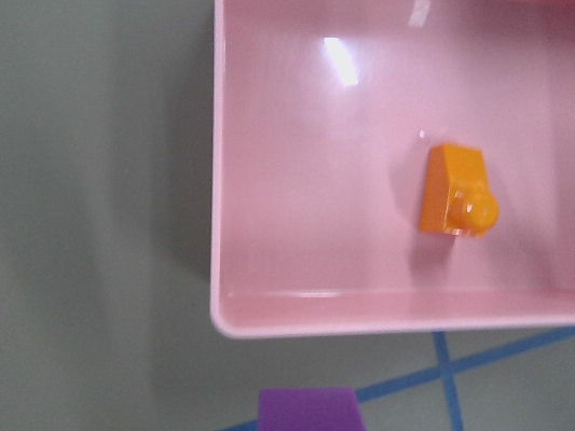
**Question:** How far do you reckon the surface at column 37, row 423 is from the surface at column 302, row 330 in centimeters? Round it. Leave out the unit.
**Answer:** 20

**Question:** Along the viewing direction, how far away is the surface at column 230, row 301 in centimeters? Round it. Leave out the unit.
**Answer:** 34

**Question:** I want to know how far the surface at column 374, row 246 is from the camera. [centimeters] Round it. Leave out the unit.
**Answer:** 37

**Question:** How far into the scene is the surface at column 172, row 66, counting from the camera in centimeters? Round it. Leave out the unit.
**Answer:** 35

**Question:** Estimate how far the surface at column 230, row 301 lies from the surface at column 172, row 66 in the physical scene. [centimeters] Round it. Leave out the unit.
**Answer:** 17

